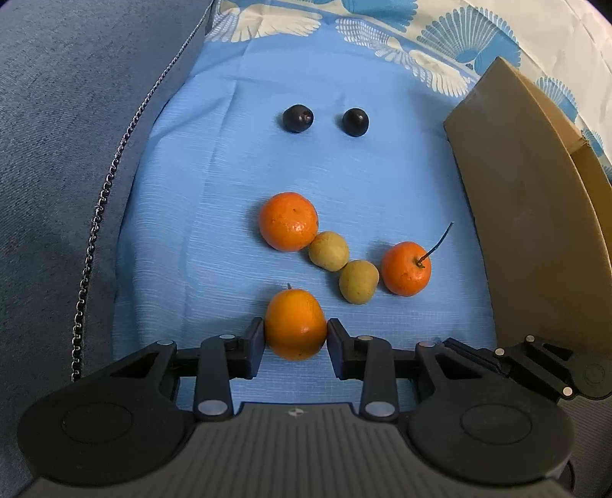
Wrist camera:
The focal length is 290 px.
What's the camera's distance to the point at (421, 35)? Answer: around 36.1 centimetres
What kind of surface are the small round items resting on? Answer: They are resting on a blue fabric surface with a shell pattern towards the far end.
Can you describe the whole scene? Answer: A black two-fingered gripper reaches towards an orange fruit on blue fabric. Beyond it lie two more orange fruits, two greenish-brown ones and two dark ones. A grey-blue padded edge with a zip runs along the left, and an open cardboard box stands on the right.
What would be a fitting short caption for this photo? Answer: A robot gripper closes in on a small orange fruit, with other small fruits nearby.
